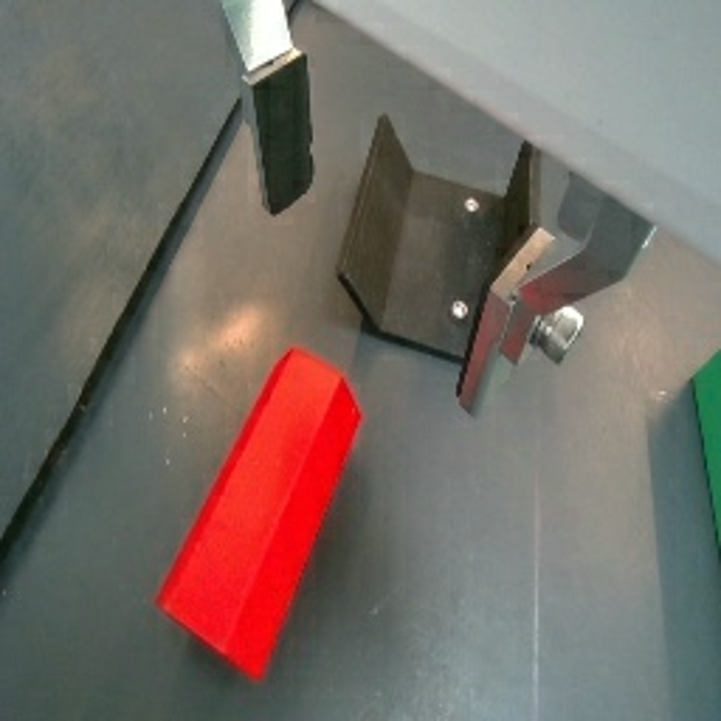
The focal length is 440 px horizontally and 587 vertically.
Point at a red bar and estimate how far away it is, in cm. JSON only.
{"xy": [235, 578], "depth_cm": 16.6}
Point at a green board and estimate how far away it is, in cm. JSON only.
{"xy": [708, 384], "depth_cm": 26.2}
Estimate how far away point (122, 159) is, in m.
0.272
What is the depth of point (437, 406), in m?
0.256
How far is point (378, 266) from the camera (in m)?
0.276
